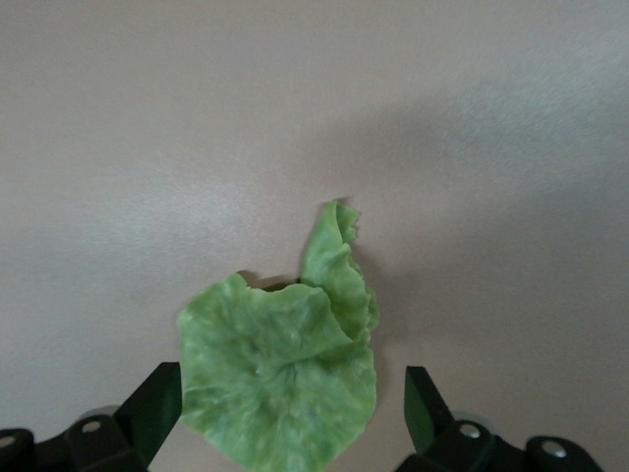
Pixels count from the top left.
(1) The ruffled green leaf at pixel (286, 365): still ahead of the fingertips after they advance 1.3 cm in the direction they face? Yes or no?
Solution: yes
